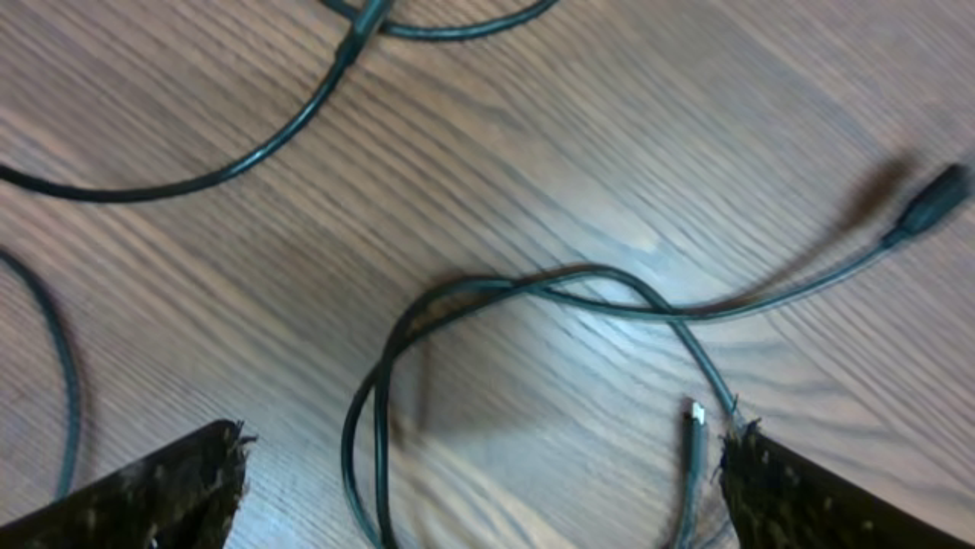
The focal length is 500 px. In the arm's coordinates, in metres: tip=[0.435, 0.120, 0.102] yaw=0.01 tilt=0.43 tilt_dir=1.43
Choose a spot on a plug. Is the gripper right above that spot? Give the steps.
Plug: at (939, 199)
Where the gripper would land: (468, 349)
Gap right in the picture ≈ 0.173 m
Gap up in the picture ≈ 0.060 m
Picture right, in the arm's axes = (cos(yaw), sin(yaw)) = (cos(0.01), sin(0.01)) = (1.000, 0.010)
Picture up, in the arm's axes = (-sin(yaw), cos(yaw)) = (-0.010, 1.000)
Move = gap right × picture right + gap up × picture up = 0.173 × (1.000, 0.010) + 0.060 × (-0.010, 1.000) = (0.172, 0.062) m
New position = tip + move = (0.435, 0.120) + (0.172, 0.062) = (0.607, 0.182) m
Distance to move = √(0.172² + 0.062²) = 0.183 m
Lined up (within 0.02 m)? 0.183 ≥ 0.02, so no
